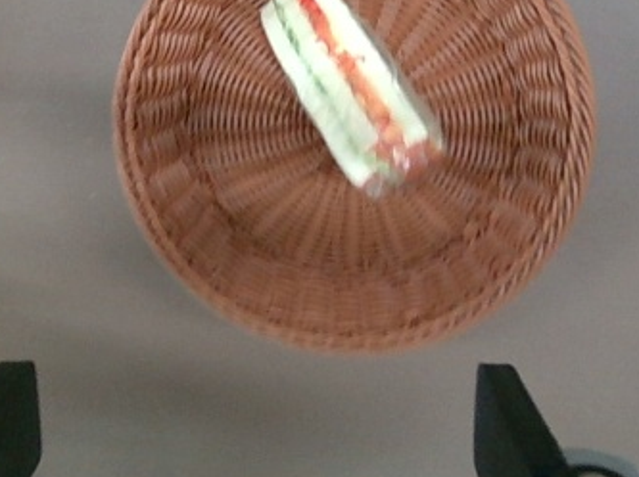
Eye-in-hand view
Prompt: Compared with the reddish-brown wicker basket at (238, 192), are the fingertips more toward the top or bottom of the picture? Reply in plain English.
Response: The fingertips are nearer the bottom of the picture than the reddish-brown wicker basket at (238, 192).

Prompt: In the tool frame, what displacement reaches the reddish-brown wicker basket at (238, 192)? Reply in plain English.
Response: You'd move 4.0 cm to the left, 4.4 cm down and 34.5 cm forward.

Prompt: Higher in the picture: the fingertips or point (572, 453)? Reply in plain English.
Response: In the picture, the fingertips appear higher than point (572, 453).

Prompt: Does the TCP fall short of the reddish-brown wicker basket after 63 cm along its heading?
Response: No.

